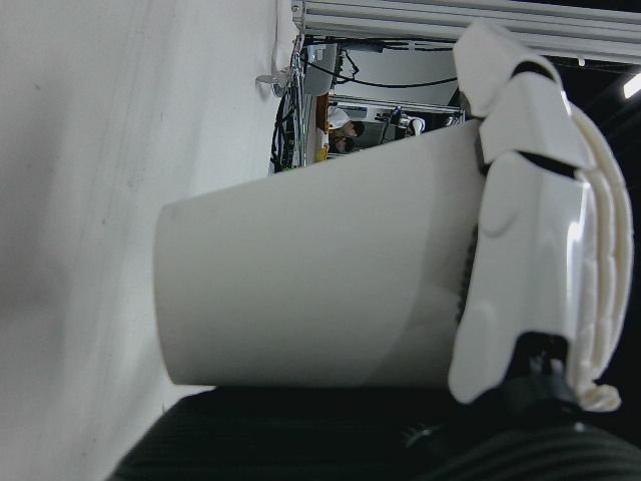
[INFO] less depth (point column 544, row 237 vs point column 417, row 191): point column 544, row 237
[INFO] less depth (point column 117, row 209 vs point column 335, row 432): point column 335, row 432
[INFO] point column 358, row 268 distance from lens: 4.1 in
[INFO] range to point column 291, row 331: 4.2 in
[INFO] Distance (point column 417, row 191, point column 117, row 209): 5.3 in
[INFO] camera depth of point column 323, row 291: 4.1 in
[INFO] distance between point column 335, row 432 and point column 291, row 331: 1.0 in
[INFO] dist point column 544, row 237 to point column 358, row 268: 1.6 in
